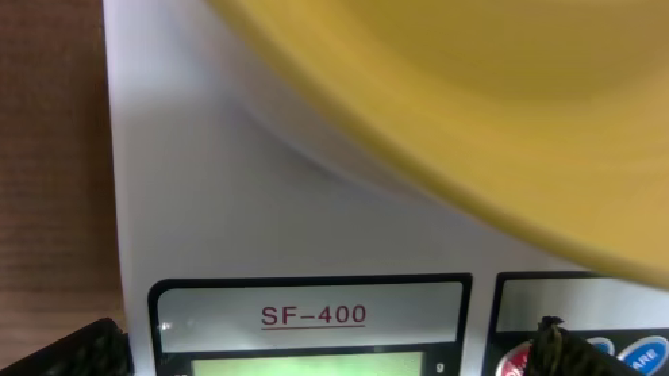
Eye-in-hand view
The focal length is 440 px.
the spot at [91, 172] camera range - 10.4 centimeters
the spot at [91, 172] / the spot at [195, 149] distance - 3.8 centimeters
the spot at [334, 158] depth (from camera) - 8.3 centimeters
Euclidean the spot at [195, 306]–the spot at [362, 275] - 3.5 centimeters
